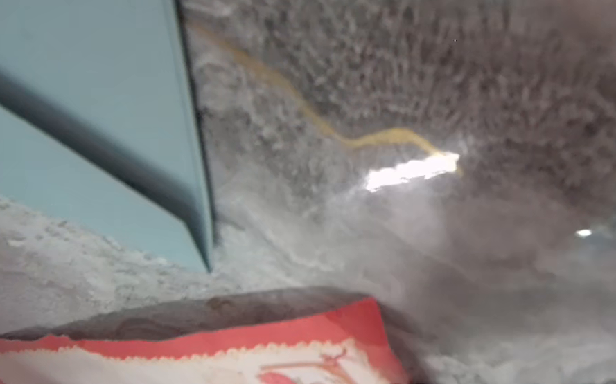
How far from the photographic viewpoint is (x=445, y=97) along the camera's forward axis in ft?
0.210

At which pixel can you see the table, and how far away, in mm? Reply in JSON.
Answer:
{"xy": [414, 171], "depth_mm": 74}

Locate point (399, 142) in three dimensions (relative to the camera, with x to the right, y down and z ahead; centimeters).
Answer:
(1.5, -0.8, 7.2)

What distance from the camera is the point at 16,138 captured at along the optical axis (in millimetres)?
120

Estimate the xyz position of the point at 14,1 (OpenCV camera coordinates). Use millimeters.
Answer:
(-50, -32, 92)

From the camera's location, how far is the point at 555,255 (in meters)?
0.072

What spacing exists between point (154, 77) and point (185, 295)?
2.54 inches

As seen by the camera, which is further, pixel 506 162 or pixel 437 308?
pixel 437 308

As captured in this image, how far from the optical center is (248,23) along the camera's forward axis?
2.83 inches

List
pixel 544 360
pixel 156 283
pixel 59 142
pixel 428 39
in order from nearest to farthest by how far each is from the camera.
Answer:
pixel 428 39
pixel 544 360
pixel 59 142
pixel 156 283

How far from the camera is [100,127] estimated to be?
0.340ft

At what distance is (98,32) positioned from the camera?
87 mm

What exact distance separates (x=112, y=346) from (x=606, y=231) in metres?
0.156

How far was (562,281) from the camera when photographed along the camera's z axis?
7.4 cm

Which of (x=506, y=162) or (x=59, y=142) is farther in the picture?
(x=59, y=142)

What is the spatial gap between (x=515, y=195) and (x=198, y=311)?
94mm

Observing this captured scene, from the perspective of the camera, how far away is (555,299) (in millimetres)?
77

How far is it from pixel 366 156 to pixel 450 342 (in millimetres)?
45
